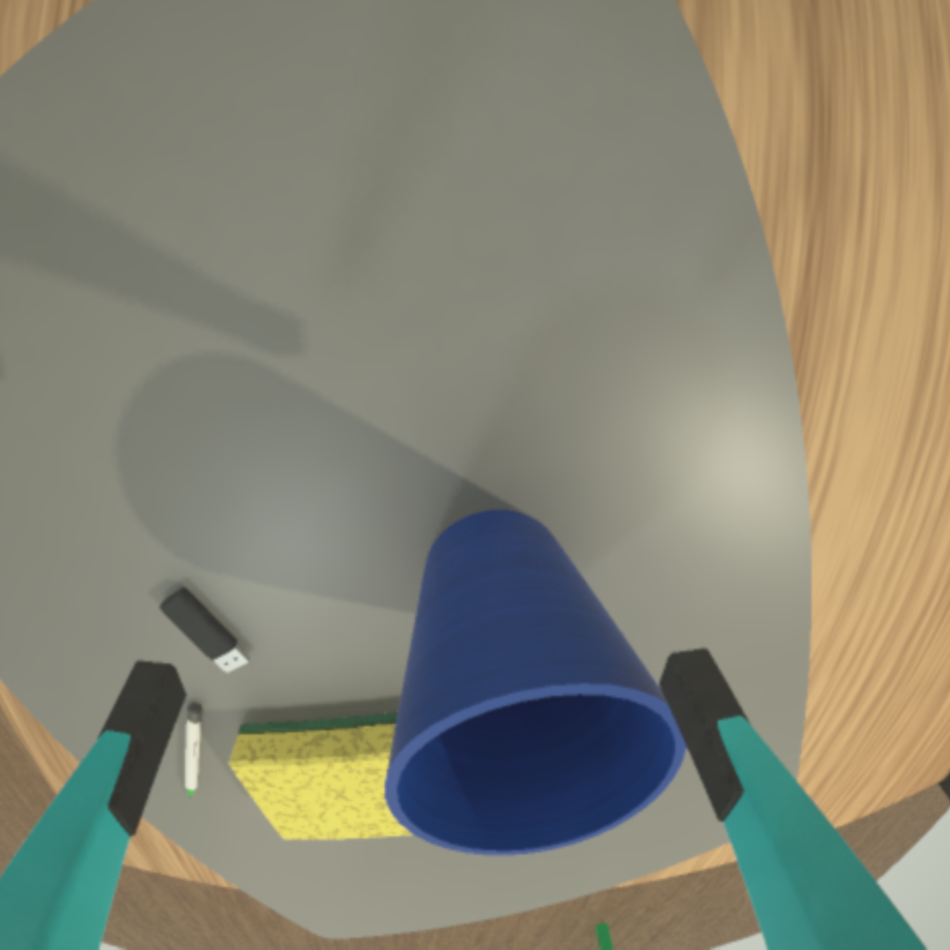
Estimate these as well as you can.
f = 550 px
Q1. gripper to the sponge located at (320, 776) move?? left right up down fwd back
Reply in plain English.
A1. 4.5 centimeters to the left, 13.5 centimeters down and 6.7 centimeters forward in the hand's frame.

Q2. From the fingertips, how far forward (along the gripper axis) is the pen located at (192, 745)? Reply in plain English.
A2. 8.6 centimeters forward.

Q3. From the wrist cam's point of view, where is the pen located at (192, 745) relative to the gripper's aim, horizontally and vertically? Reply in plain English.
A3. 11.5 centimeters to the left and 14.6 centimeters down to line up with the pen located at (192, 745).

Q4. What translation, sideways and vertical only, points the jaws at the spot at pixel (202, 680)? Reply in plain English.
A4. About 10.0 centimeters to the left and 10.4 centimeters down.

Q5. Is the plug located at (204, 629) less than 10 centimeters from the gripper's fingertips?
A5. no

Q6. How close are the fingertips to the cup located at (511, 651), distance-wise? Reply in plain English.
A6. Roughly 2.5 centimeters.

